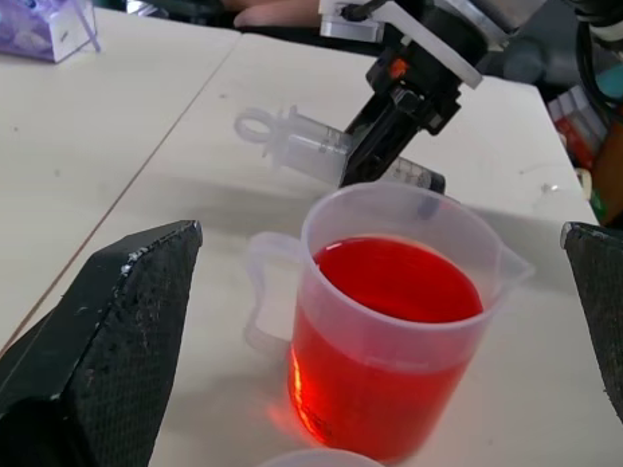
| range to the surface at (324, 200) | 24.7 cm |
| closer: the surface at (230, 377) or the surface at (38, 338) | the surface at (38, 338) |
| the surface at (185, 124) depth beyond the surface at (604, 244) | 39.2 cm |
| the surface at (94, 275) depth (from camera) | 7.3 cm |
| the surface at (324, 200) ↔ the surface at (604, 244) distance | 17.0 cm |
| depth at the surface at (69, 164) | 40.6 cm |
